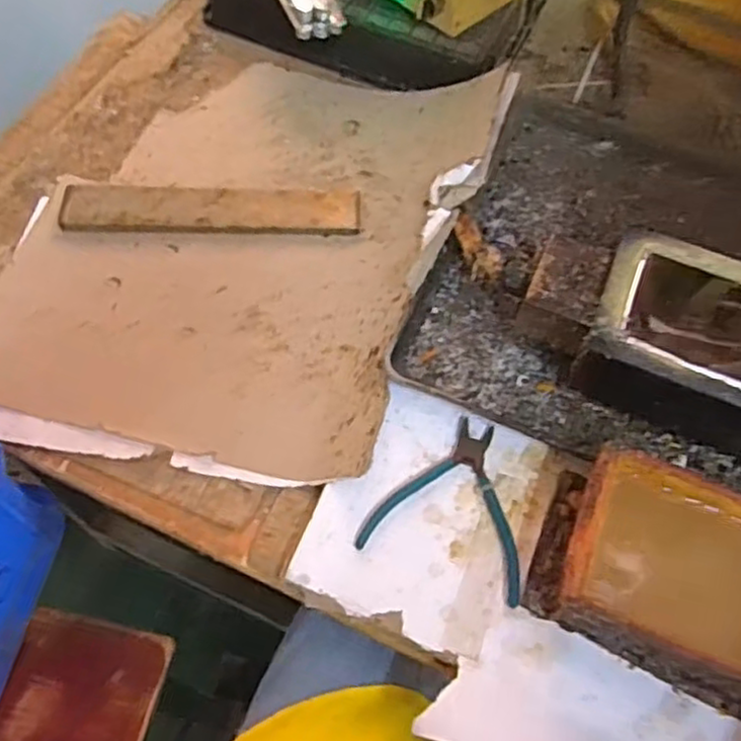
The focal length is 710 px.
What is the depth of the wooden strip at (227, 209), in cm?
72.2
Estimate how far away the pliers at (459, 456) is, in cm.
56.8
